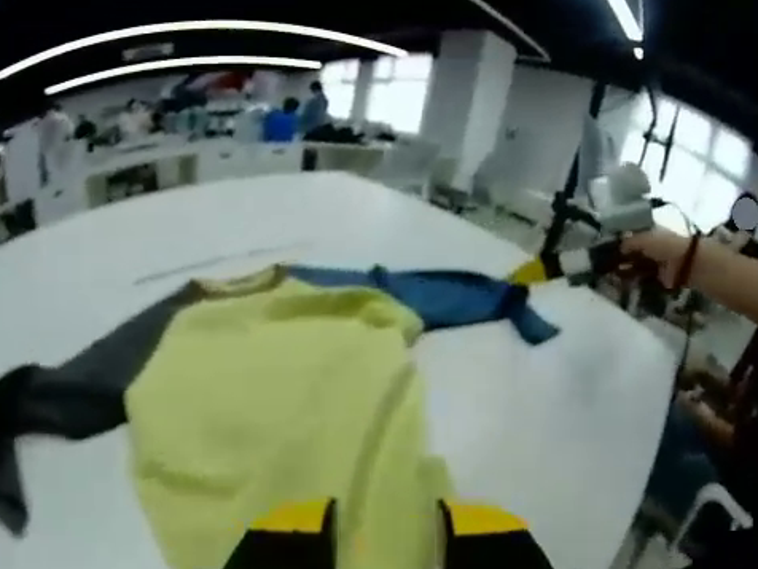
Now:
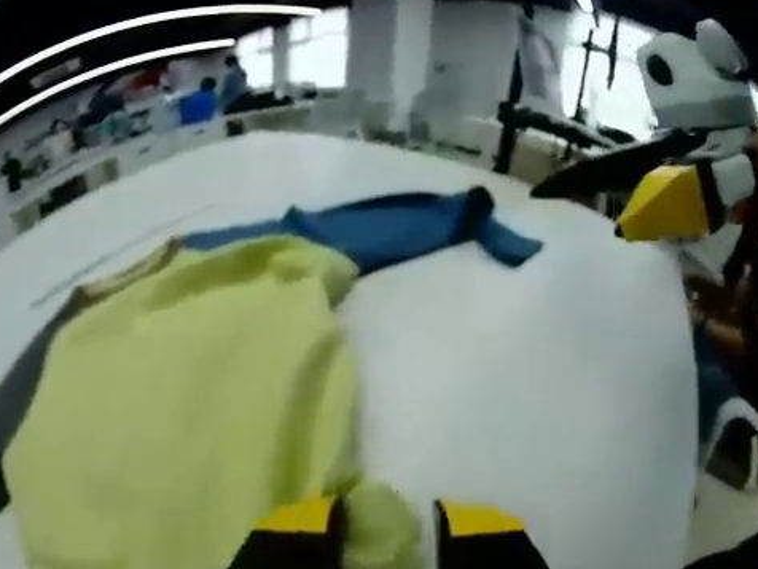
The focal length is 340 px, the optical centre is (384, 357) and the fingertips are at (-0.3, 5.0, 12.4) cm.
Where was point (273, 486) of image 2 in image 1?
[356, 478]
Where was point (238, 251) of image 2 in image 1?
[342, 293]
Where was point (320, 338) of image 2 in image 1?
[399, 379]
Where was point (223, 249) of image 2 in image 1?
[331, 289]
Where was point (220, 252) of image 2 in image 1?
[328, 291]
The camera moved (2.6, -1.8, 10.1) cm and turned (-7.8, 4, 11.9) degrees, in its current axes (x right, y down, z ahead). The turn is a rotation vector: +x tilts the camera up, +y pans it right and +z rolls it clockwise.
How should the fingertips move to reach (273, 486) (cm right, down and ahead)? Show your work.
In image 1: (356, 478)
Lens distortion: too large to triangulate
Depth: about 13.0 cm
Right of the camera: about -4.7 cm
Down from the camera: about 5.4 cm
From the fingertips = (right, down, depth) - fingertips = (-4.7, 5.4, 13.0) - (-0.3, 5.0, 12.4) = (-4.4, 0.4, 0.6) cm
Between the fingers? maybe
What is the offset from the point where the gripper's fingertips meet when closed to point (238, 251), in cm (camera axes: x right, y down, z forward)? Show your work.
In image 1: (342, 293)
Lens distortion: too large to triangulate
Depth: about 24.0 cm
Right of the camera: about -11.5 cm
Down from the camera: about -8.4 cm
From the fingertips = (right, down, depth) - fingertips = (-11.5, -8.4, 24.0) - (-0.3, 5.0, 12.4) = (-11.2, -13.4, 11.6) cm
Between the fingers? no
